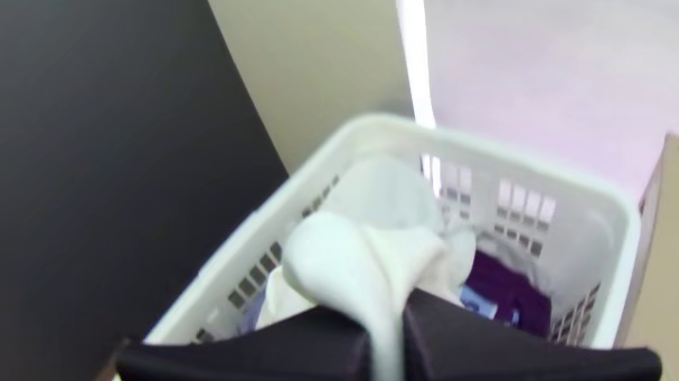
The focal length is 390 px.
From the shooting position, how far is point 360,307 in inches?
3.11

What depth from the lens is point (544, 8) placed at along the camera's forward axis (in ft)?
1.397

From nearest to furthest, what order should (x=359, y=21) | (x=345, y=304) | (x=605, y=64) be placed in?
(x=345, y=304) → (x=605, y=64) → (x=359, y=21)

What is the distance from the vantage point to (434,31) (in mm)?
570

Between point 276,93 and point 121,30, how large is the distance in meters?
0.433

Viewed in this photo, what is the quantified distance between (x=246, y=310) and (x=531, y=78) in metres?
0.527

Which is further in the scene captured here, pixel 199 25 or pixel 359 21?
pixel 199 25

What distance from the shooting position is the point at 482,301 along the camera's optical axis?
1.243ft

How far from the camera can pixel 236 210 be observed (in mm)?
1183

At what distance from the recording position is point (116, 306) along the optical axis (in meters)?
0.930

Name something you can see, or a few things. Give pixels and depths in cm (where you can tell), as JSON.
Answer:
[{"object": "white shirt", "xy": [351, 263]}, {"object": "basket", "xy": [576, 182], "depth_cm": 38.1}]

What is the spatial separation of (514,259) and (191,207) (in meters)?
0.863

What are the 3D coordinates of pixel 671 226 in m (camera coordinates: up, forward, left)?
(-0.038, 0.293, -0.346)

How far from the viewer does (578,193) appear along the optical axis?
1.263ft

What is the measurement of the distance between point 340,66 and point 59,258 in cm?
80.9

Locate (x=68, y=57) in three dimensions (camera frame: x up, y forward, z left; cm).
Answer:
(27.5, 63.4, 58.3)

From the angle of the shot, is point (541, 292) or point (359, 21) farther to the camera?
point (359, 21)

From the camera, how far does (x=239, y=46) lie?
909mm
